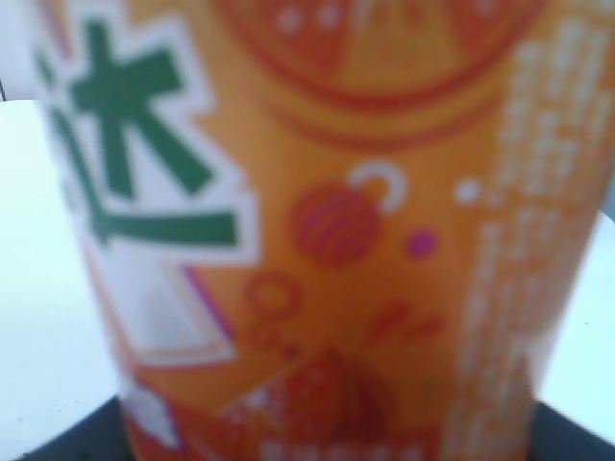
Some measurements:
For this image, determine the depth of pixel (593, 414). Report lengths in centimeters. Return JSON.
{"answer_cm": 18.6}
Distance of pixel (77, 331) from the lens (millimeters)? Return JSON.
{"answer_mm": 208}
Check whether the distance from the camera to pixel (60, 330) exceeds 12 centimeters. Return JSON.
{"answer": true}
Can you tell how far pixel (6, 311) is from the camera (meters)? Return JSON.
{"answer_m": 0.217}
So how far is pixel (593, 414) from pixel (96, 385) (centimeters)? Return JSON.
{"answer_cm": 19.4}
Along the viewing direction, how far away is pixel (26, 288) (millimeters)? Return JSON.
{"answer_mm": 232}
